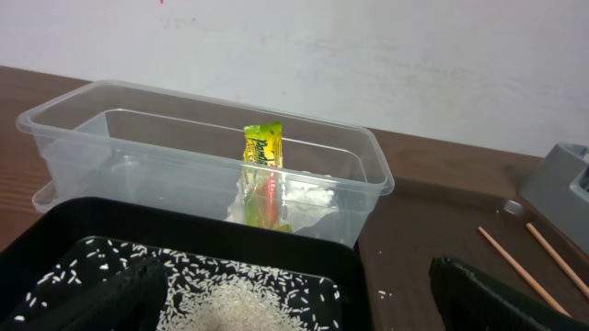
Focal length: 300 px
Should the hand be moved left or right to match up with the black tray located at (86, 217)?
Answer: Left.
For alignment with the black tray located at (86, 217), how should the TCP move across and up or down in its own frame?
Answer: 186 mm to the left, 85 mm down.
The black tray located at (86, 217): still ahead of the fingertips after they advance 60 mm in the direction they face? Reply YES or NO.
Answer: YES.
